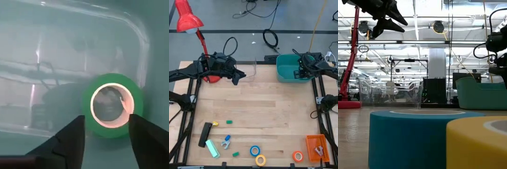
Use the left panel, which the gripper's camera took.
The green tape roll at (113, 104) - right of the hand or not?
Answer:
Yes.
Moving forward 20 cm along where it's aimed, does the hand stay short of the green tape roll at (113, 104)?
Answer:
No.
